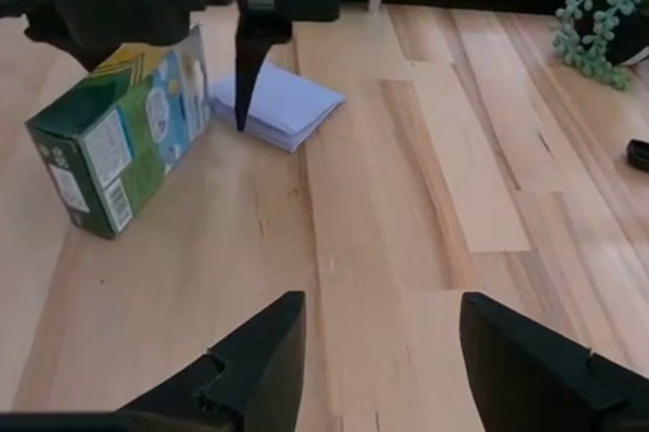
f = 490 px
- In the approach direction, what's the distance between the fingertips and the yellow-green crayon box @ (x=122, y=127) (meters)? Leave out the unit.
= 0.149
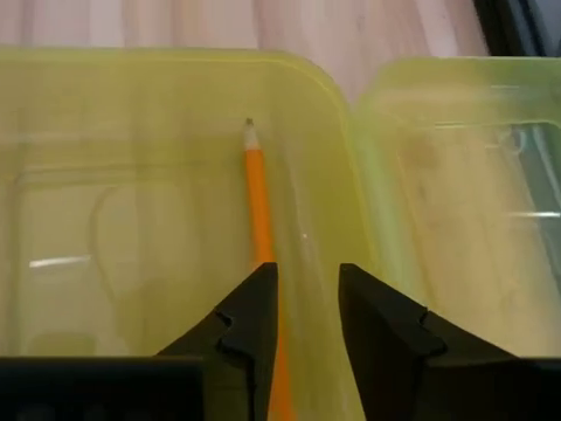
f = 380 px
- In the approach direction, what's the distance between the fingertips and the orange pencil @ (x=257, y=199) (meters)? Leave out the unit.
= 0.039
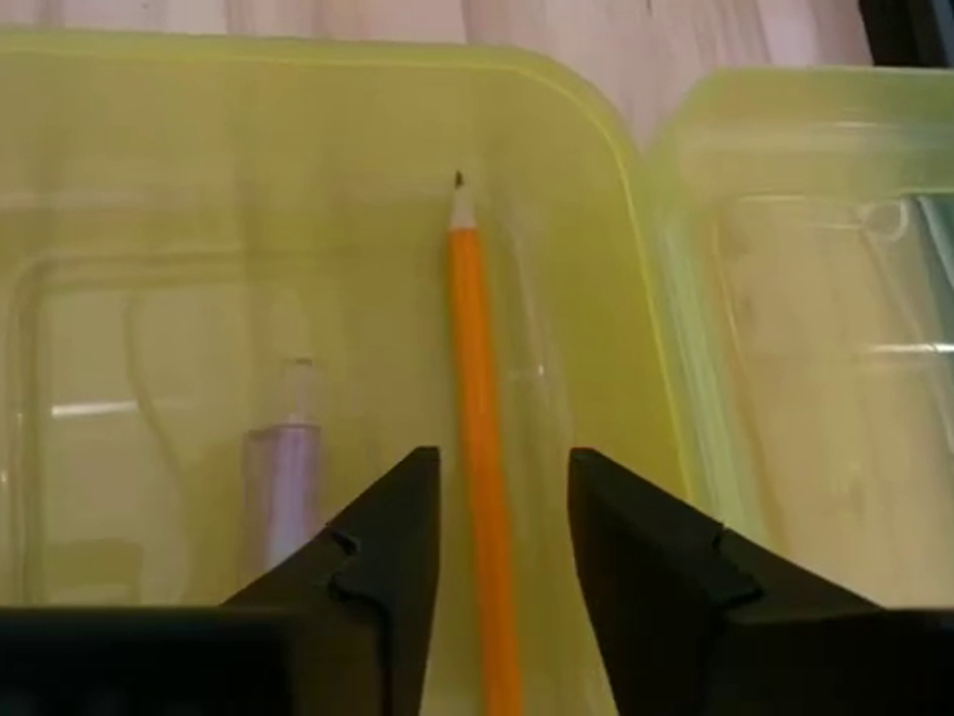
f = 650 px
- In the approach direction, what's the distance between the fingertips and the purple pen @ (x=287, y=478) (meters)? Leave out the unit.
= 0.012
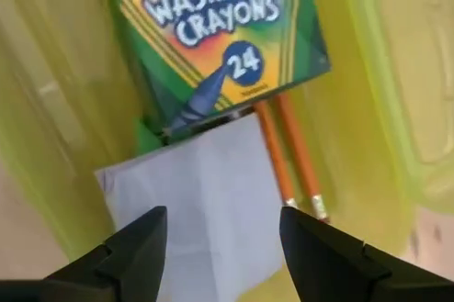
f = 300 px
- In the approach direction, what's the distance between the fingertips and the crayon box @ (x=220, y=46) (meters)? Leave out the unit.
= 0.014
